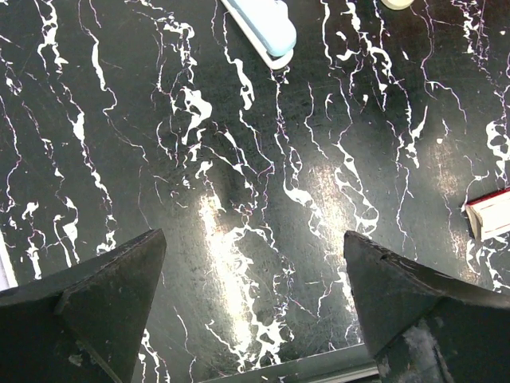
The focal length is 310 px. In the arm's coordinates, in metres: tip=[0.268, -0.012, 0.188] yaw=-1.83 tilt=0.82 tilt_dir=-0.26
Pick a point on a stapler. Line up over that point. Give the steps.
Stapler: pixel (263, 19)
Going straight down, the gripper lands at: (253, 205)
Offset right in the image: about 0.007 m
Offset up in the image: about 0.166 m
Image right, in the arm's axes = (cos(yaw), sin(yaw)) = (cos(-1.83), sin(-1.83)) = (-0.256, -0.967)
Image up, in the arm's axes = (-sin(yaw), cos(yaw)) = (0.967, -0.256)
Move = offset right * image right + offset up * image up = 0.007 * (-0.256, -0.967) + 0.166 * (0.967, -0.256) = (0.159, -0.049) m
Goal = tip + move = (0.268, -0.012) + (0.159, -0.049) = (0.427, -0.061) m
Length of the move = sqrt(0.159^2 + (-0.049)^2) = 0.166 m
Lined up already (within 0.02 m)? 0.166 >= 0.02, so no
